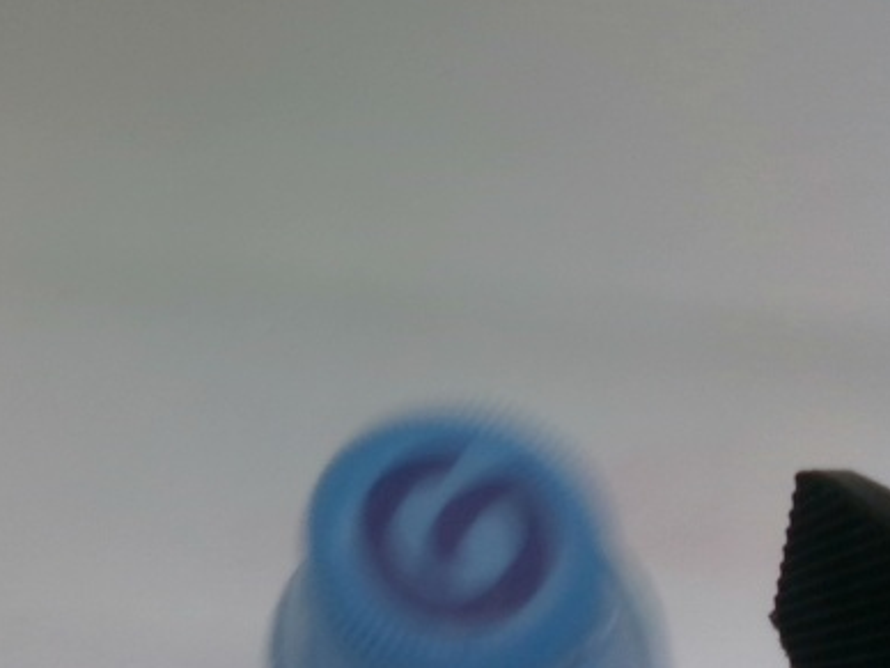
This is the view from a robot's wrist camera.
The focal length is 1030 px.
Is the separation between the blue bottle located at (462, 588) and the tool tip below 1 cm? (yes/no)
No.
